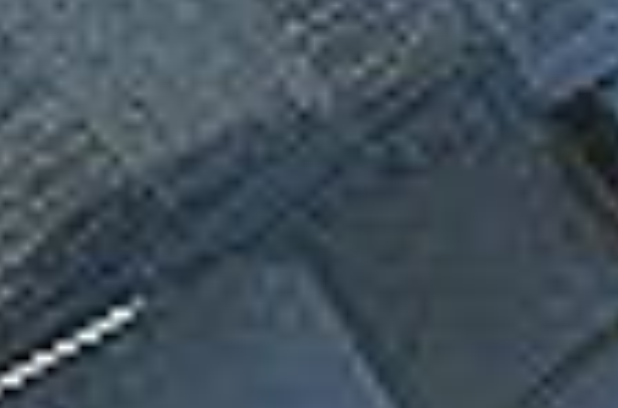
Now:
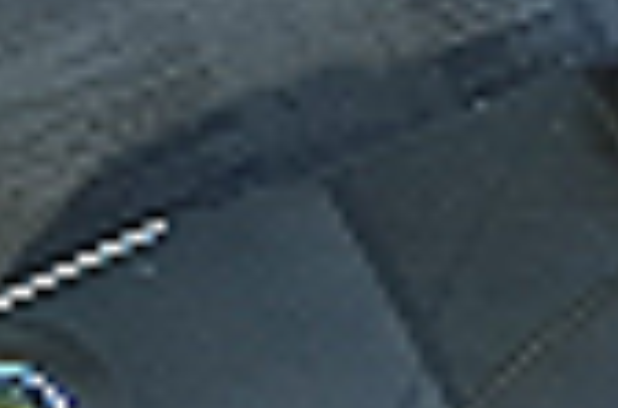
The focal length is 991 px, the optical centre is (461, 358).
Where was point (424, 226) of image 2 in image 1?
[400, 282]
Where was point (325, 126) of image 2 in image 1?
[296, 173]
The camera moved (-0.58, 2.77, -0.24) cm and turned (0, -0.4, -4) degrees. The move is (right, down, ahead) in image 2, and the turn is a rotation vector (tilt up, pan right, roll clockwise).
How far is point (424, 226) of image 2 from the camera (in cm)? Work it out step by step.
In image 1: (400, 282)
Lens distortion: small
Corrected for the turn = (400, 282) rotated by (0, 0.4, 4) degrees = (412, 278)
Parallax in y = 278 - 226 = 52 px
Pixels from centre = 278 - 358 = -80 px
Depth = (focal length · move down - pixels from centre · move ahead) / parallax = (991 · 2.77 - (-80) · (-0.24)) / 52 = (2745.07 - 19.2) / 52 = 2725.87 / 52 = 52.4 cm
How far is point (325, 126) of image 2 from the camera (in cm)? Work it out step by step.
In image 1: (296, 173)
Lens distortion: small
Corrected for the turn = (296, 173) rotated by (0, 0.4, 4) degrees = (316, 162)
Parallax in y = 162 - 126 = 36 px
Pixels from centre = 162 - 358 = -196 px
Depth = (focal length · move down - pixels from centre · move ahead) / parallax = (991 · 2.77 - (-196) · (-0.24)) / 36 = (2745.07 - 47.04) / 36 = 2698.03 / 36 = 74.9 cm
